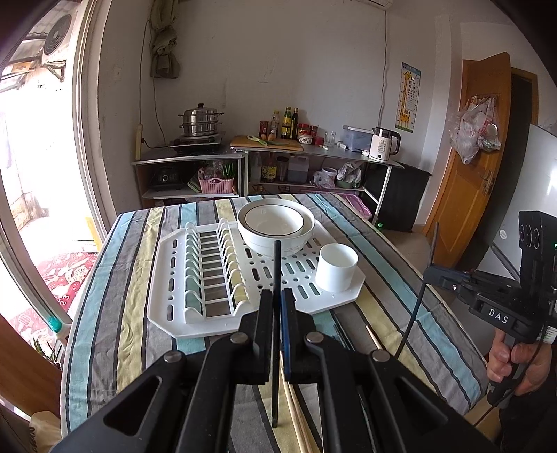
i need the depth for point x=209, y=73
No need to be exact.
Roughly 119 cm
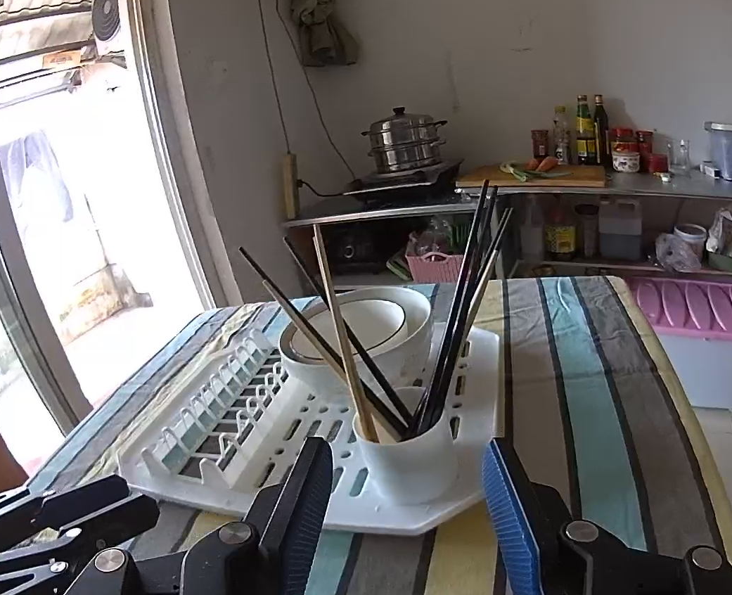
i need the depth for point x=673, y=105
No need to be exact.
Roughly 113 cm
